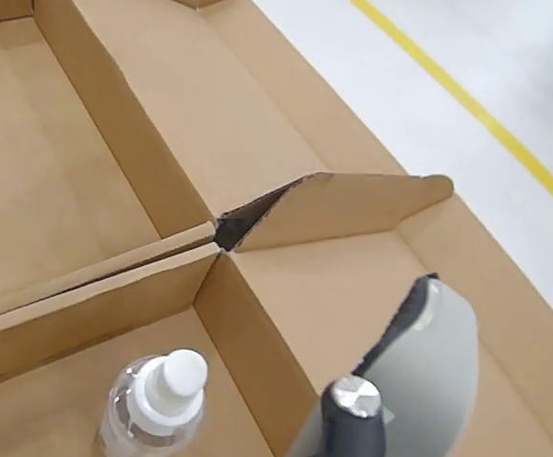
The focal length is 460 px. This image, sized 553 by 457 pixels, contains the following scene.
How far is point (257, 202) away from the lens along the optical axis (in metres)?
0.27

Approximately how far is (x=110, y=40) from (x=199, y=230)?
17.9 centimetres

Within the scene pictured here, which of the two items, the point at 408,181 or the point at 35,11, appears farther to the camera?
the point at 35,11

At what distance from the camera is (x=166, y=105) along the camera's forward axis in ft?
1.05

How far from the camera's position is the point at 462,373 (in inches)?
3.79

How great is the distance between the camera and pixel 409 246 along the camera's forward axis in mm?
418

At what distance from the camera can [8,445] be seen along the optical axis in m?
0.22

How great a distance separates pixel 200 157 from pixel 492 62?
2060 millimetres

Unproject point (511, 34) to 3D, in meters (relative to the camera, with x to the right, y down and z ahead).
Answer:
(0.992, -0.834, 2.311)

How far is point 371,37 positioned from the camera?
1843mm

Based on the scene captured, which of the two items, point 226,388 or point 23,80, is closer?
point 226,388

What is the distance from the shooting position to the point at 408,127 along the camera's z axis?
1589 mm

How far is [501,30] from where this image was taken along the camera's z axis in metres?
2.30

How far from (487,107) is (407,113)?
383 millimetres

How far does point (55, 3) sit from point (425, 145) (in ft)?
4.46

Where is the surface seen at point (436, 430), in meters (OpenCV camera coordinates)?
(0.030, 0.038, 0.092)

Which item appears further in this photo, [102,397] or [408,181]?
[408,181]

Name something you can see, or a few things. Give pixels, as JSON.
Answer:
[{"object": "small clear bottle", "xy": [151, 413]}]
